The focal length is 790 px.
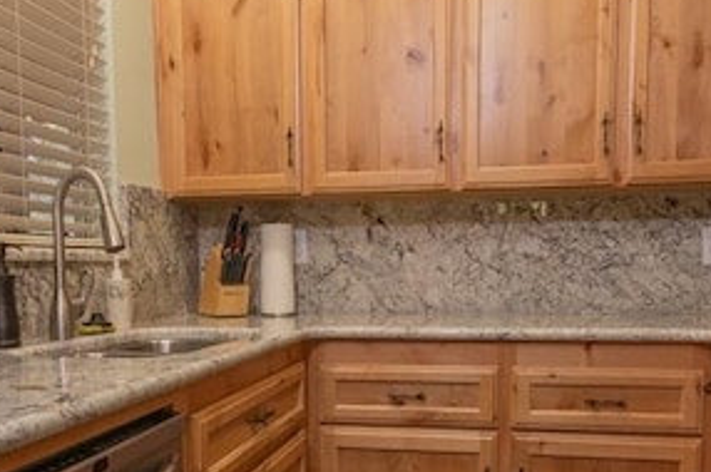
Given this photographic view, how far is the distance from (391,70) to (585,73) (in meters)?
0.55

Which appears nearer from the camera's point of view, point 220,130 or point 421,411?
point 421,411

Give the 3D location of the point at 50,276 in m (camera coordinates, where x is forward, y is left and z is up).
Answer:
(1.95, 0.75, -0.11)

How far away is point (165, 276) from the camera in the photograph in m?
2.54

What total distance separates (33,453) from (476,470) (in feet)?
4.57

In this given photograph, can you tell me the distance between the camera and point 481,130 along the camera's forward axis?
234 centimetres

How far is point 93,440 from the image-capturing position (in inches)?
41.2

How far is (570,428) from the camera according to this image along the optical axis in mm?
1988

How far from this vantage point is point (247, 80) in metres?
2.50

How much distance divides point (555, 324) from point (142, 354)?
3.55 feet

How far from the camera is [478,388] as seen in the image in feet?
6.71

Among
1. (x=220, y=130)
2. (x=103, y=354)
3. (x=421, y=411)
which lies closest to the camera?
(x=103, y=354)

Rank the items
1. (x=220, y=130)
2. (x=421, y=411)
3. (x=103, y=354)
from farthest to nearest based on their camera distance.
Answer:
(x=220, y=130)
(x=421, y=411)
(x=103, y=354)

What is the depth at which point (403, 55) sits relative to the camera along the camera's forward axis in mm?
2400

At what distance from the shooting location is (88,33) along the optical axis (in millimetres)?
2260

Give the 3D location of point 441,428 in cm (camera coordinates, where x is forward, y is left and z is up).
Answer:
(206, -23, -52)

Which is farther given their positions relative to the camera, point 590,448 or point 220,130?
point 220,130

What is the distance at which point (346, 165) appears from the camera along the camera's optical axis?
2429 millimetres

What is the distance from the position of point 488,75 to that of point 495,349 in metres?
0.80

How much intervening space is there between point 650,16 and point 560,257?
0.75 metres

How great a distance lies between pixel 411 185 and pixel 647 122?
678 mm

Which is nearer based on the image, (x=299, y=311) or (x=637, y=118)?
(x=637, y=118)

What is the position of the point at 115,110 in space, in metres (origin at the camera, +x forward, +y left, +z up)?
(2.33, 0.69, 0.35)
